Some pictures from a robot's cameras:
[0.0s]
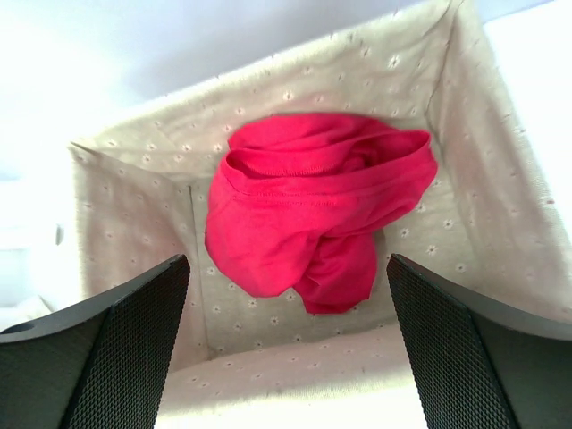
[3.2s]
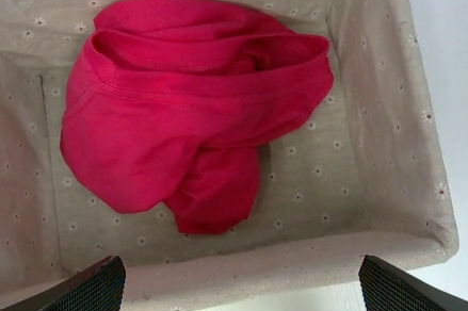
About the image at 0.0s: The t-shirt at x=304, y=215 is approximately 18.3 cm in width.
